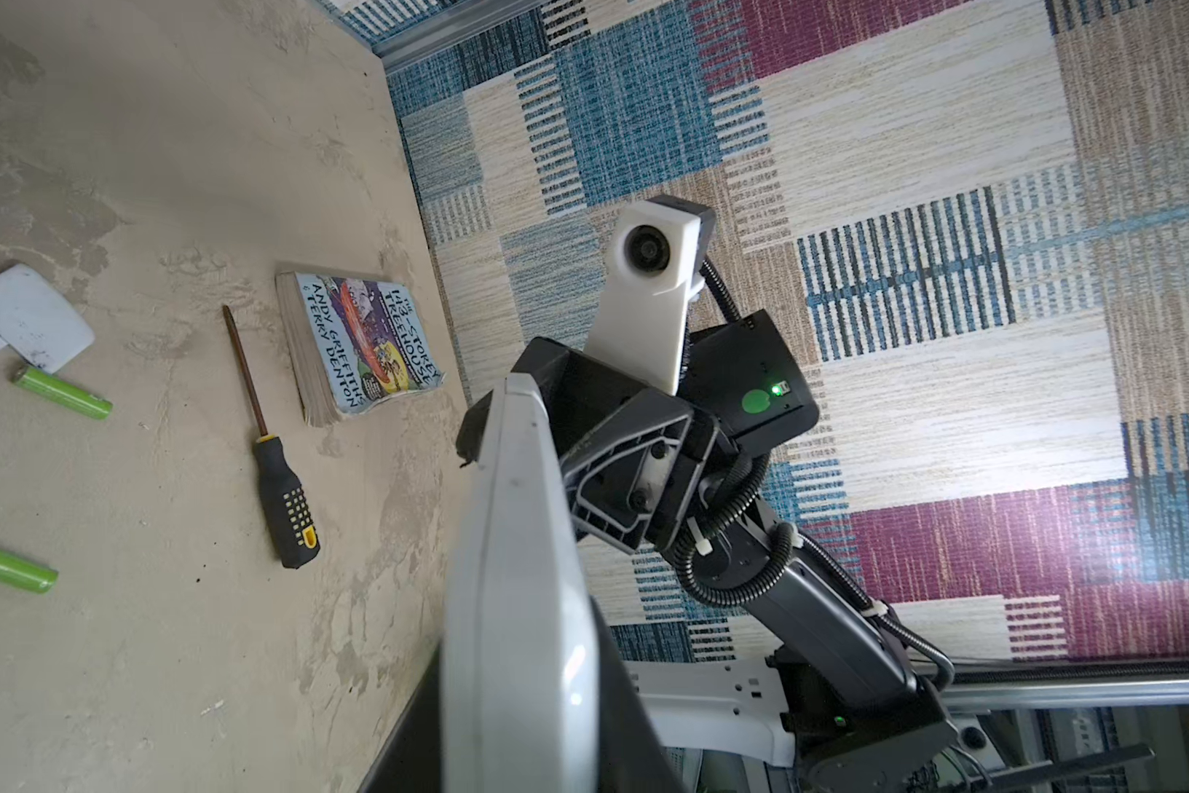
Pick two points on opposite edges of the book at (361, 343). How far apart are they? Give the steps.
Real size ≈ 12.5 cm
Opposite edges: (346, 277), (376, 405)
Apparent size = √((376 − 346)² + (405 − 277)²) = 131 px
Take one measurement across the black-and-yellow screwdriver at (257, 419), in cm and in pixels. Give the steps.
Real size ≈ 19.0 cm
Opposite edges: (222, 308), (303, 564)
Apparent size = √((303 − 222)² + (564 − 308)²) = 269 px
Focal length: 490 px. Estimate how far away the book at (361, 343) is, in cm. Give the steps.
Distance = focal length × real size / apparent size = 490 × 12.5 / 131 = 46.8 cm
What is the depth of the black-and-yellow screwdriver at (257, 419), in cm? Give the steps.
Distance = focal length × real size / apparent size = 490 × 19.0 / 269 = 34.6 cm
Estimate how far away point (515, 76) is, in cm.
73.1
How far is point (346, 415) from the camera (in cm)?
42.1
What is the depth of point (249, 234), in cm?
41.5
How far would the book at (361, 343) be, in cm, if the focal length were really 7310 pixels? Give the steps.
Distance = focal length × real size / apparent size = 7310 × 12.5 / 131 = 697.5 cm
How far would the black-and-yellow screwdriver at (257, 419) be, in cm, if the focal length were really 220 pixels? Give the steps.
Distance = focal length × real size / apparent size = 220 × 19.0 / 269 = 15.5 cm
